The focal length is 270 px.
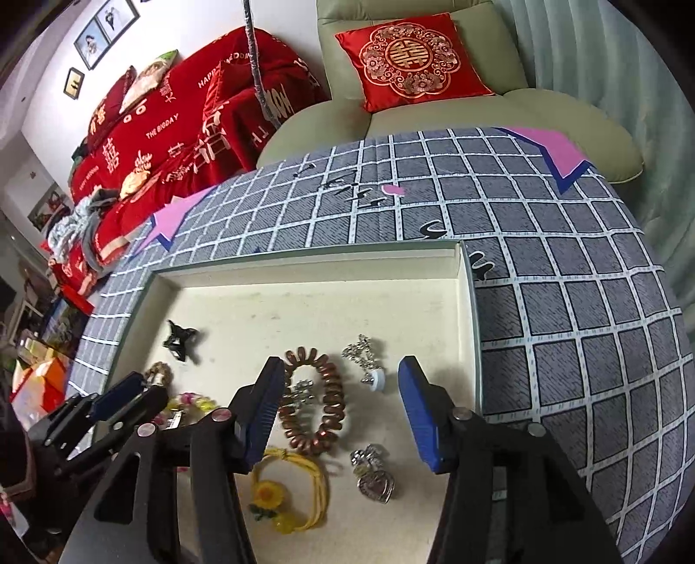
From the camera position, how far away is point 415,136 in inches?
11.21

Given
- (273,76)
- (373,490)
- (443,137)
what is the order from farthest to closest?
(273,76) > (443,137) > (373,490)

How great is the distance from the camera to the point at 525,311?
13.8cm

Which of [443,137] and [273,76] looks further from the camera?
[273,76]

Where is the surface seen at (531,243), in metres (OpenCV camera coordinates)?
(0.143, -0.040, 0.161)

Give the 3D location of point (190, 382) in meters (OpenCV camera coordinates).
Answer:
(-0.119, 0.068, 0.180)

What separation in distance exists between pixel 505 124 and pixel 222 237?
624 mm

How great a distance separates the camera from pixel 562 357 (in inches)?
4.53

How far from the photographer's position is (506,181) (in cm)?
20.2

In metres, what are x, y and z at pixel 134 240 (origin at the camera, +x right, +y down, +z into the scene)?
(-0.412, -0.114, 0.410)

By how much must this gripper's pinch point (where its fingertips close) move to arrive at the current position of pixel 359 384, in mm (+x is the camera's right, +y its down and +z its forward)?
(10, 13, 17)

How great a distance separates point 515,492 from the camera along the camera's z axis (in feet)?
0.156

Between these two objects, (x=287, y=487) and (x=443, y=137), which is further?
(x=443, y=137)

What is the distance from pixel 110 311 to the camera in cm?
30.4

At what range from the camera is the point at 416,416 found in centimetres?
8.5

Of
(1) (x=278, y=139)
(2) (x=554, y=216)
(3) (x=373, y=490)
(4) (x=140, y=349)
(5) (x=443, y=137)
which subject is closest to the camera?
(3) (x=373, y=490)

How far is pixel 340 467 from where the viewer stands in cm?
12.2

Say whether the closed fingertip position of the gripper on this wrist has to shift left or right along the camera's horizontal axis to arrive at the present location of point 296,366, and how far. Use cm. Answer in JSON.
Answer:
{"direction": "left", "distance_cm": 2.6}

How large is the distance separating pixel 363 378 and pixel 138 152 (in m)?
1.968

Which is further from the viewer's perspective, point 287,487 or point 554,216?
point 554,216

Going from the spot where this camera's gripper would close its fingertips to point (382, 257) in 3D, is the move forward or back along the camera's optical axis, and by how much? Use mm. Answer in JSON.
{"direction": "forward", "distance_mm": 31}

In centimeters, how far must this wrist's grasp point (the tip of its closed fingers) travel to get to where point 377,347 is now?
3.4

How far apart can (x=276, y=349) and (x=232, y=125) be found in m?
0.739

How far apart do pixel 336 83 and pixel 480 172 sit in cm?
87.6

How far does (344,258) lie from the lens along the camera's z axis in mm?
169

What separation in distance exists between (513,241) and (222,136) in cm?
81.4

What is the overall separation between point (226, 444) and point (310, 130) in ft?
2.114
